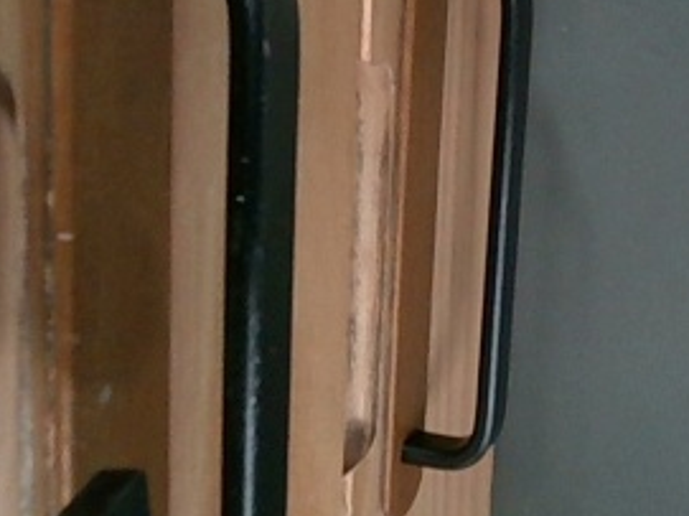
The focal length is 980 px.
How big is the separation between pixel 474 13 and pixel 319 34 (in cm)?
10.6

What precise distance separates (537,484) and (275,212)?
0.330m

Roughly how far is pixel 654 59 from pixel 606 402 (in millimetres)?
156

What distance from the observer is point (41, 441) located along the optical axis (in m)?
0.178

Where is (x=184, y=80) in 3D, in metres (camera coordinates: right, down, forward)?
(-0.031, -0.035, 0.194)

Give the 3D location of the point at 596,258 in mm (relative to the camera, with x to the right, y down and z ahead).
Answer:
(111, 0, 426)

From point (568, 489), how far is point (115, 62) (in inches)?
13.75

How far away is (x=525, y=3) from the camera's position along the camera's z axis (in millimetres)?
293

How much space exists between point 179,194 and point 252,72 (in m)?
0.045

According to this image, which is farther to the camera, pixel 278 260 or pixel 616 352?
pixel 616 352

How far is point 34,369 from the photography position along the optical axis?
0.573ft

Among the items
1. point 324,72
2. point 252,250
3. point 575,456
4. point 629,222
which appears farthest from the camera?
point 575,456

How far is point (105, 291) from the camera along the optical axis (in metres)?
0.181

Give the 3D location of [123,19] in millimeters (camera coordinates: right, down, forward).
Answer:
(-38, -42, 173)

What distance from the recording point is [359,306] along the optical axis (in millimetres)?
310

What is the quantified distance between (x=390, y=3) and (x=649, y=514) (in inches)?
10.98

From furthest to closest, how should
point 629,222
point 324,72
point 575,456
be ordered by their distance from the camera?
1. point 575,456
2. point 629,222
3. point 324,72

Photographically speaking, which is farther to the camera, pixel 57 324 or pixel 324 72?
pixel 324 72

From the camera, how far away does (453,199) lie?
34.5cm

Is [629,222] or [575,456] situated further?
[575,456]

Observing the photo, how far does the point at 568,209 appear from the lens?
426 mm

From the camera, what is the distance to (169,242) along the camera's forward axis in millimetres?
195

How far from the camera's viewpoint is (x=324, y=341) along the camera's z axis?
0.926ft
